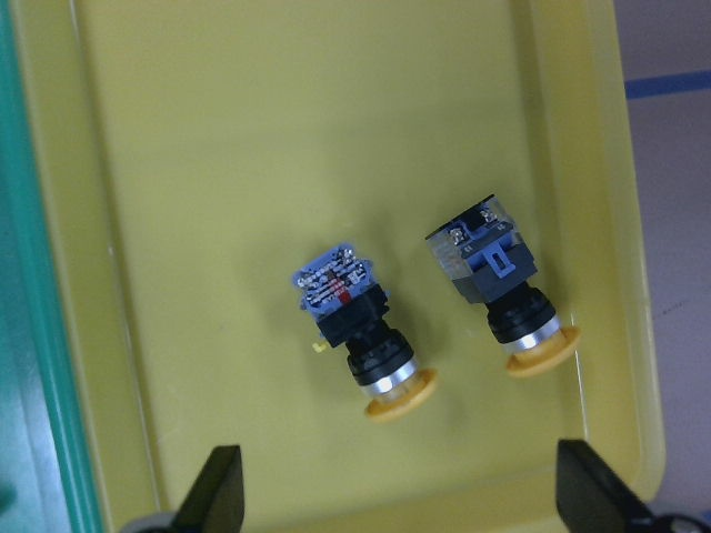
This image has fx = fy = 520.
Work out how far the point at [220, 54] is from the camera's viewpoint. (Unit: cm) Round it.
24
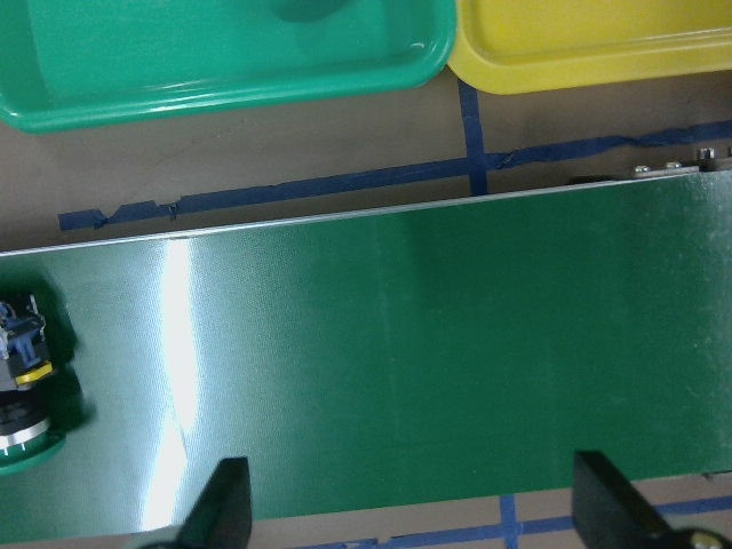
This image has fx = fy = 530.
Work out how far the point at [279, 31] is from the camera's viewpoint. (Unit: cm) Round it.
29
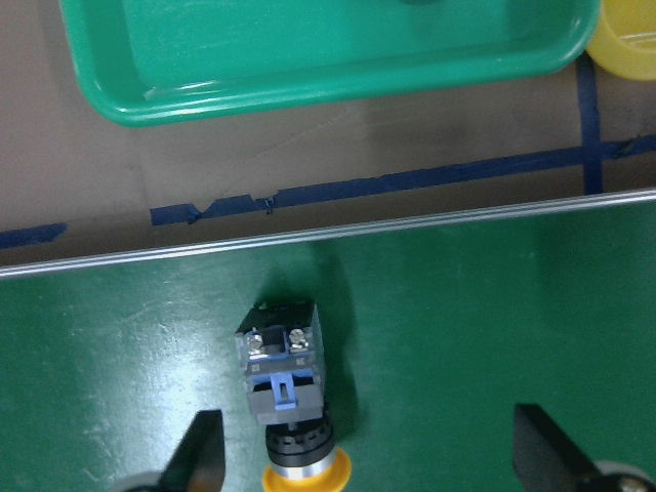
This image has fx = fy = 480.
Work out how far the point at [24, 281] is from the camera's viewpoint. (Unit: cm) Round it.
21
